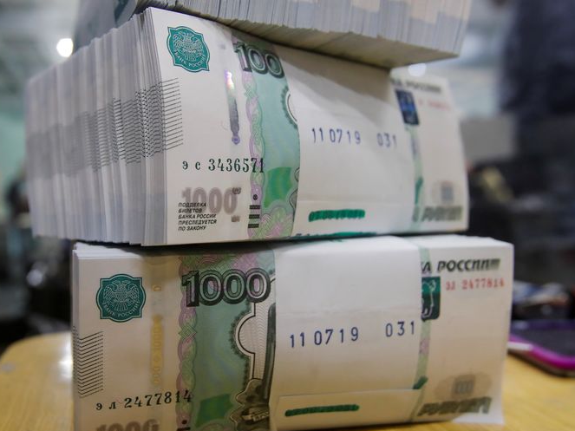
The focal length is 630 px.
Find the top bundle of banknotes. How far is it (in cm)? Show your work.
Location: (234, 140)
Opposite edges: (29, 130), (460, 154)
Apparent size = √((460 − 29)² + (154 − 130)²) = 432 px
Actual size ≈ 15.7 cm
Distance = focal length × actual size / apparent size = 630 × 15.7 / 432 = 22.9 cm
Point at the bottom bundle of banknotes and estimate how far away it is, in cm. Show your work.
Location: (284, 339)
Opposite edges: (75, 356), (509, 315)
Apparent size = √((509 − 75)² + (356 − 315)²) = 436 px
Actual size ≈ 15.6 cm
Distance = focal length × actual size / apparent size = 630 × 15.6 / 436 = 22.5 cm
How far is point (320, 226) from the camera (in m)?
0.23
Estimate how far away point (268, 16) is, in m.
0.22
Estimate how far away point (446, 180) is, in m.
0.26
